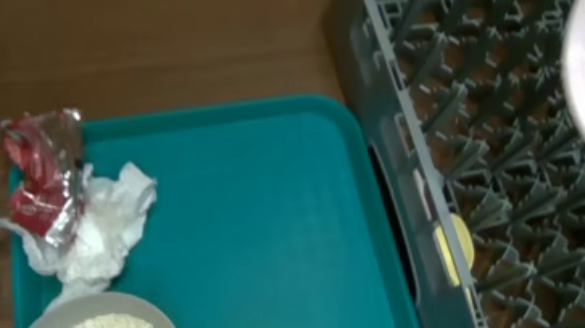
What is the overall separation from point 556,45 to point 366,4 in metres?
0.26

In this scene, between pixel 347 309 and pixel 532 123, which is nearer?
pixel 347 309

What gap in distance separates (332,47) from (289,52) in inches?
1.76

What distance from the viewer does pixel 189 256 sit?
444 mm

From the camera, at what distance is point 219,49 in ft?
1.75

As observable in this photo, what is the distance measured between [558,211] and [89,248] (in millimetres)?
418

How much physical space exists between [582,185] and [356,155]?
0.23 meters

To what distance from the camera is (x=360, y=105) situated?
48.9 centimetres

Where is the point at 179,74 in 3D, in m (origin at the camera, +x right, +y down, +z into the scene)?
(-0.107, -0.085, 0.515)

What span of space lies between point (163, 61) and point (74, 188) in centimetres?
16.2

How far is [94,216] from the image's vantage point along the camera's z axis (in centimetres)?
41.6

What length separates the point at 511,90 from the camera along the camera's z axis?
1.703ft

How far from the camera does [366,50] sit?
18.15 inches

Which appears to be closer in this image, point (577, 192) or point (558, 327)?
point (558, 327)

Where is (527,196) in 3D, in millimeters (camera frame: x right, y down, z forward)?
(226, 32, 486)

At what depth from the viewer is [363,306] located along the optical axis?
17.38 inches

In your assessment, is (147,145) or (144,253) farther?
(147,145)

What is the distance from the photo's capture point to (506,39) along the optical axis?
1.825 ft

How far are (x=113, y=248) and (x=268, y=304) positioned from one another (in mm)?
130

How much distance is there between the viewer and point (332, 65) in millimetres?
539

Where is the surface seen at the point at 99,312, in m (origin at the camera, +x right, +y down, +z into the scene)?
(-0.142, 0.111, 0.397)
